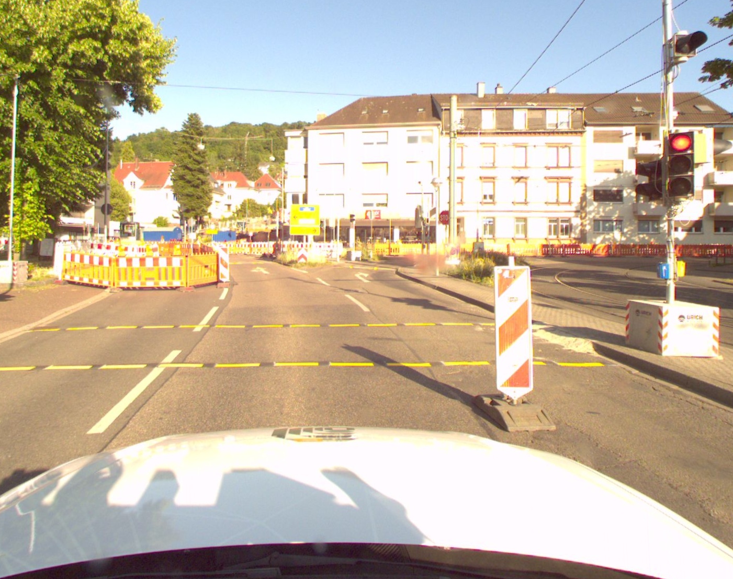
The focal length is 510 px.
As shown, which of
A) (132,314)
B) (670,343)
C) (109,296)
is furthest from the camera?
(109,296)

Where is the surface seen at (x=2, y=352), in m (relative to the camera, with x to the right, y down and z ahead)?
(-5.12, 0.89, 6.69)

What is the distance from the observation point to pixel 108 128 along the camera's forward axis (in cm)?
2376

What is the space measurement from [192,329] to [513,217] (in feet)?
144

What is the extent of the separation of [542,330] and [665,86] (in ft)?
12.7

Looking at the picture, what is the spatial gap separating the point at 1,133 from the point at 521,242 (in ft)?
141

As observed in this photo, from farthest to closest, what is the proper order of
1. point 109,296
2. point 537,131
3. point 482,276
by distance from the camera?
point 537,131
point 482,276
point 109,296

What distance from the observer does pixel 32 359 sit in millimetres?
6291

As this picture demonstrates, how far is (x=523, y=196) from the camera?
48.7m

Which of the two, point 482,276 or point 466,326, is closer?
point 466,326

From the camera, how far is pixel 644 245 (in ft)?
142

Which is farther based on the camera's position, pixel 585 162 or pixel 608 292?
pixel 585 162

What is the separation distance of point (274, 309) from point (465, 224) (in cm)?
3967

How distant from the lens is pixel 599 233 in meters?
49.3

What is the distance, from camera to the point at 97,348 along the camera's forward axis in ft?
22.7

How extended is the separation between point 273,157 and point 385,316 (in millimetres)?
35299

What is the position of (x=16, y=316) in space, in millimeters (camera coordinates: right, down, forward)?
(-7051, 564, 9543)

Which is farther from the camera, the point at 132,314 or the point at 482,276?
the point at 482,276

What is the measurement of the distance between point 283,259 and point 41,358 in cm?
2341

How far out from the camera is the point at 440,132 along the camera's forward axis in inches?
1865

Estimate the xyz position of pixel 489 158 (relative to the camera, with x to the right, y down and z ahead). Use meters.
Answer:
(11.26, -12.19, 48.21)

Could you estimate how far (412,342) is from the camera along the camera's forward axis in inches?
300

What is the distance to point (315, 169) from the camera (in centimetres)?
4872
